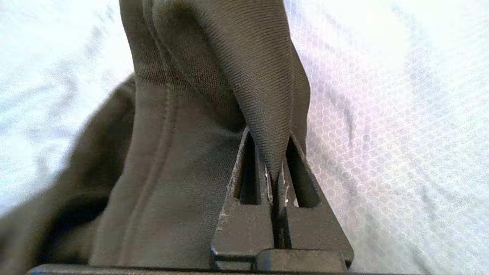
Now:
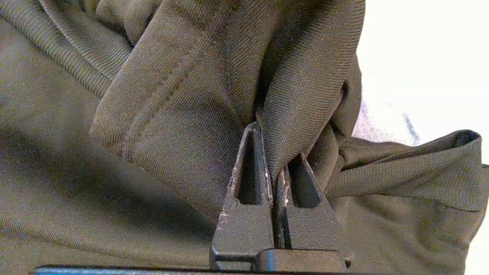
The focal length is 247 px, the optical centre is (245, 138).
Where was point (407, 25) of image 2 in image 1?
[366, 129]
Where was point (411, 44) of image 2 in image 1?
[380, 155]
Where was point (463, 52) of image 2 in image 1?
[455, 136]
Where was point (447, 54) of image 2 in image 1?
[434, 148]
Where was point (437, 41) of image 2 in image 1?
[414, 135]
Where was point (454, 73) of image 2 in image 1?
[456, 173]
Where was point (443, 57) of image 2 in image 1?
[431, 156]
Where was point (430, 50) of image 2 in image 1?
[410, 152]
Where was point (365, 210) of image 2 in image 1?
out of view
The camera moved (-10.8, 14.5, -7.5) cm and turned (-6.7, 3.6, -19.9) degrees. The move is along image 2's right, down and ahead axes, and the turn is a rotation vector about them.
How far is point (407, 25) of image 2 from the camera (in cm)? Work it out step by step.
Same point in image 1: (366, 129)
Lens distortion: small
Without the rotation = (366, 129) rotated by (6.7, -3.6, 19.9) degrees = (349, 139)
Shift in y = 139 - 25 = 114 px
Pixels from centre = 139 - 138 = 1 px
Depth = (focal length * move down - pixels from centre * move ahead) / shift = (247 * 14.5 - 1 * (-7.5)) / 114 = (3581.5 - (-7.5)) / 114 = 3589 / 114 = 31.5 cm
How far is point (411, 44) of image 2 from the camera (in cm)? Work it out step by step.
Same point in image 1: (380, 155)
Lens distortion: small
Without the rotation = (380, 155) rotated by (6.7, -3.6, 19.9) degrees = (351, 167)
Shift in y = 167 - 44 = 123 px
Pixels from centre = 167 - 138 = 29 px
Depth = (focal length * move down - pixels from centre * move ahead) / shift = (247 * 14.5 - 29 * (-7.5)) / 123 = (3581.5 - (-217.5)) / 123 = 3799 / 123 = 30.9 cm
